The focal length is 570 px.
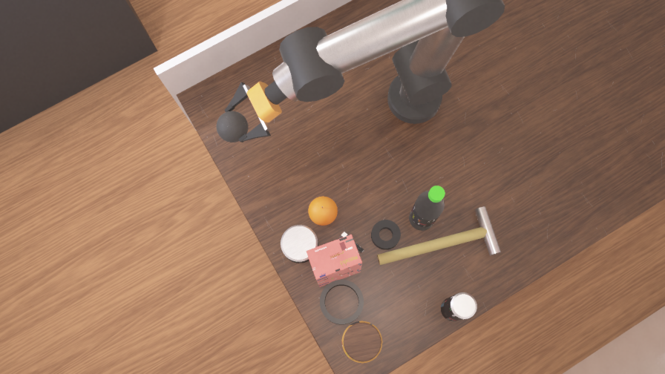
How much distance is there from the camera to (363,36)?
1047 mm

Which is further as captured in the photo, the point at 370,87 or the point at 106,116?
the point at 106,116

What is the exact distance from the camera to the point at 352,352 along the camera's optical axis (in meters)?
1.17

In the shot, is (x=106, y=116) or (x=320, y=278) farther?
(x=106, y=116)

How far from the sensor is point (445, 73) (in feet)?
4.07

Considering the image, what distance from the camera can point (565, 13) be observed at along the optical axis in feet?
4.83

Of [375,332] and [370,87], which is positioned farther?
[370,87]

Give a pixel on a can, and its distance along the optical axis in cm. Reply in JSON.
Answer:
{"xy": [298, 243], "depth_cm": 129.2}

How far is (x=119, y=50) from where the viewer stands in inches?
81.05

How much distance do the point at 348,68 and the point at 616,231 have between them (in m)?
1.34

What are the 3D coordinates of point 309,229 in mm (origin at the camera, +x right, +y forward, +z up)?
(-52, 1300, -98)

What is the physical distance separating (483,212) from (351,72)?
47.9 centimetres

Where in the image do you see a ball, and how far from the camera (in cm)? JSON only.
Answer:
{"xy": [231, 126], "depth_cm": 117.3}

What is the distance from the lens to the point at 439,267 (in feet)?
4.28

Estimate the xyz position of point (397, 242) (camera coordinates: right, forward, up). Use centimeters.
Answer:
(14.9, 130.3, -12.7)

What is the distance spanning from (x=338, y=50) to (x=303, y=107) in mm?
365

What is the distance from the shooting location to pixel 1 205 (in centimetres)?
203.1

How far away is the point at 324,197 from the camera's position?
1.30 m

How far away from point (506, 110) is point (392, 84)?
289mm

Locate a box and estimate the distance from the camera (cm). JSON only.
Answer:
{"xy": [335, 260], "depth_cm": 115.1}
